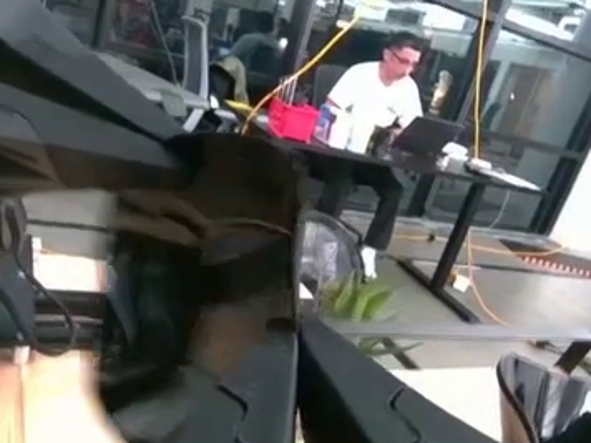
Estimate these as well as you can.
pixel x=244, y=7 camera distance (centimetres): 324.4
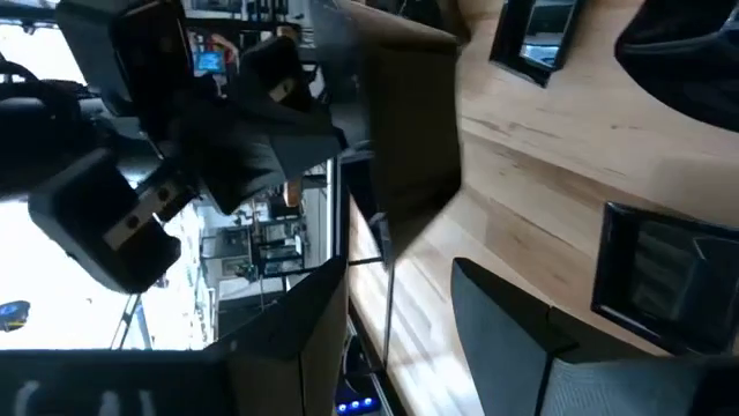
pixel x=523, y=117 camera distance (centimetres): 26.7
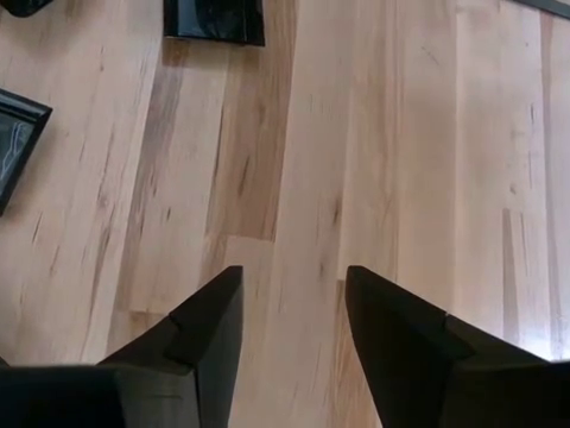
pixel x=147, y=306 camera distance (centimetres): 21.0
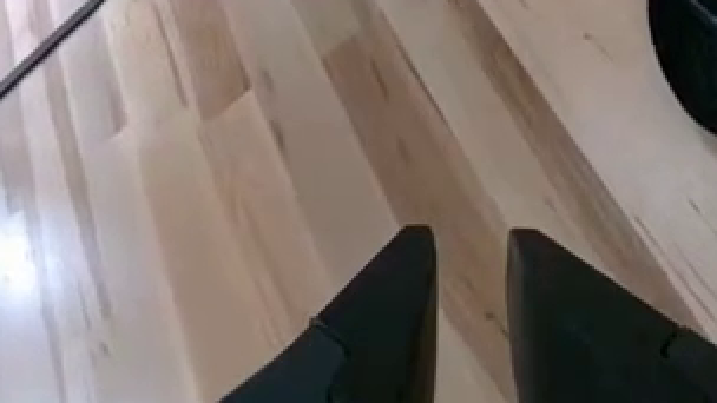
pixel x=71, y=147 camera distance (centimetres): 52.2
